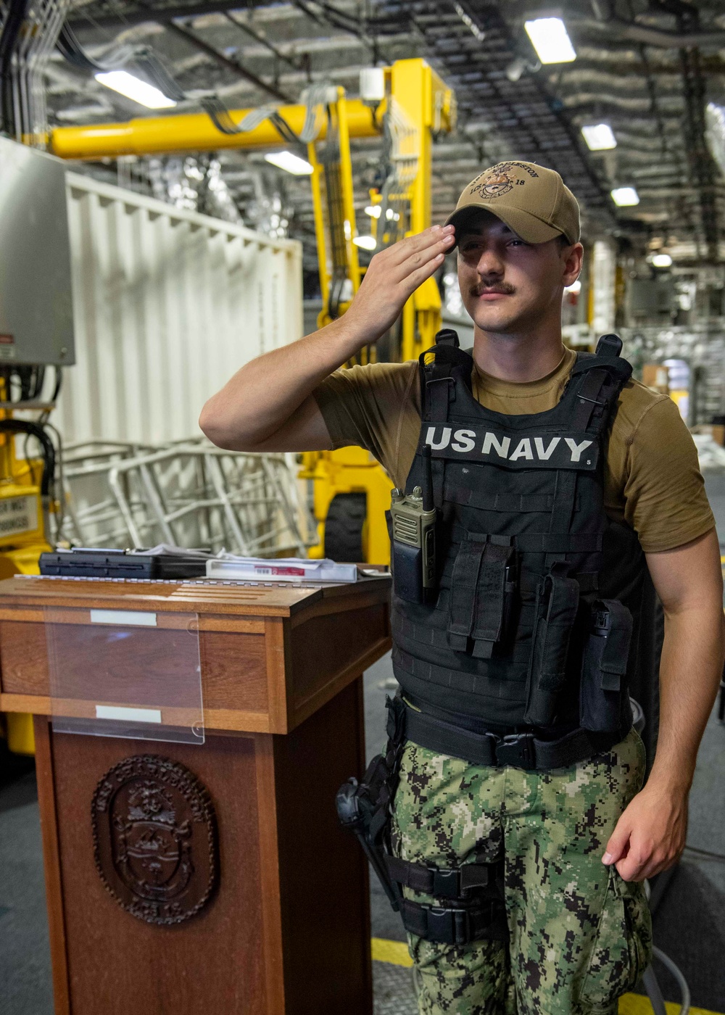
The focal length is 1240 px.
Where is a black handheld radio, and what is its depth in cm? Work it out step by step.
Location: (415, 538)
Edge pixels: (412, 601), (426, 444)
Size in pixels = sqrt((426 - 412)^2 + (601 - 444)^2) = 158 px
Physical size: about 23.7 cm
Distance from the camera = focal length * physical size / size in pixels = 1240 * 23.7 / 158 = 186.0 cm
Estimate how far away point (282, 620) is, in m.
1.93
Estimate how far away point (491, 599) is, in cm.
182.7
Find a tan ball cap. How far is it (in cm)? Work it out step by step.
Location: (522, 201)
Edge pixels: (465, 189), (578, 213)
Size in pixels = sqrt((578 - 465)^2 + (213 - 189)^2) = 116 px
Physical size: about 17.2 cm
Distance from the camera = focal length * physical size / size in pixels = 1240 * 17.2 / 116 = 183.9 cm
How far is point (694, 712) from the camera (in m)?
1.86
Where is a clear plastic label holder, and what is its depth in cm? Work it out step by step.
Location: (125, 674)
Edge pixels: (48, 647), (202, 698)
Size in pixels = sqrt((202 - 48)^2 + (698 - 647)^2) = 162 px
Physical size: about 26.7 cm
Distance from the camera = focal length * physical size / size in pixels = 1240 * 26.7 / 162 = 204.4 cm
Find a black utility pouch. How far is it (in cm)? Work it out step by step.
Location: (550, 646)
Edge pixels: (538, 725), (560, 566)
Size in pixels = sqrt((560 - 538)^2 + (725 - 566)^2) = 161 px
Physical size: about 23.3 cm
Distance from the camera = focal length * physical size / size in pixels = 1240 * 23.3 / 161 = 179.5 cm
